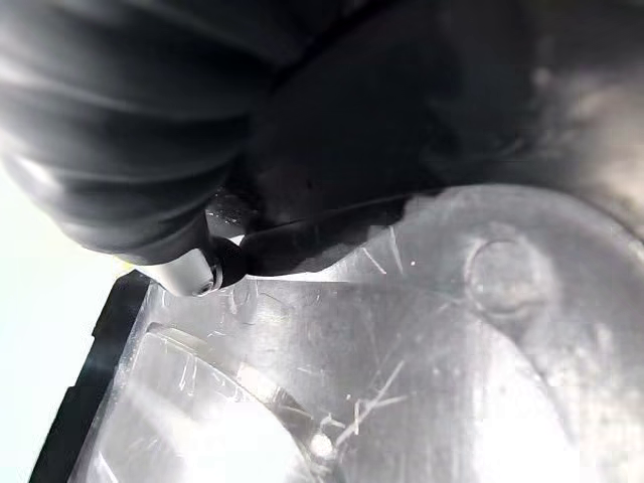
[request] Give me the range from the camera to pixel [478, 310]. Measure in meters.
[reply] 0.099 meters.
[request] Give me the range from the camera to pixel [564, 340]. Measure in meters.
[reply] 0.084 meters.
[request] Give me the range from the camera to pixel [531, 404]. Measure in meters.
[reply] 0.084 meters.
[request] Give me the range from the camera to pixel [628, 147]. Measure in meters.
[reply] 0.073 meters.
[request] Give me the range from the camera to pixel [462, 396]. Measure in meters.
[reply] 0.096 meters.
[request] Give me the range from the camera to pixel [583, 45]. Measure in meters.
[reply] 0.071 meters.
